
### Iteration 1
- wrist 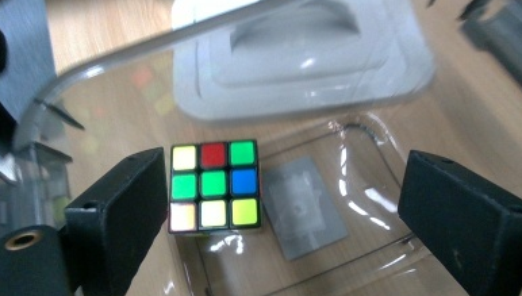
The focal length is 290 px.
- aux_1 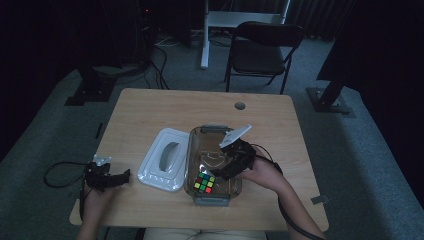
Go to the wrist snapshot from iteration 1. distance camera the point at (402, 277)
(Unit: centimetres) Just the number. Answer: 21

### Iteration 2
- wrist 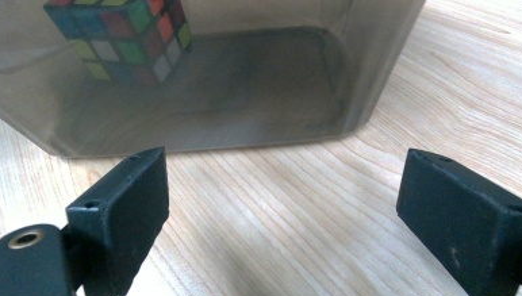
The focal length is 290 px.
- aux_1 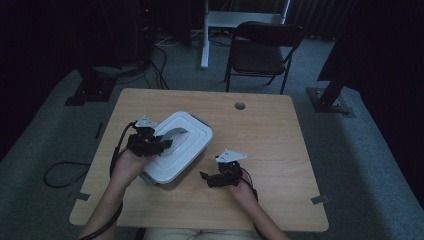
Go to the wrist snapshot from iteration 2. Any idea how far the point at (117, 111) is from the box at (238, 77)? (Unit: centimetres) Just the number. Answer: 6
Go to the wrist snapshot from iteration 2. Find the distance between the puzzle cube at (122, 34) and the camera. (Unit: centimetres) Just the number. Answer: 10
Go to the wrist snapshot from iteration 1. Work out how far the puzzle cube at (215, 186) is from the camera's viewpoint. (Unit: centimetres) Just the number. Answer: 18
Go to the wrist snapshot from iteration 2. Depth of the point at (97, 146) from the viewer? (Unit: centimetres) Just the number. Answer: 15
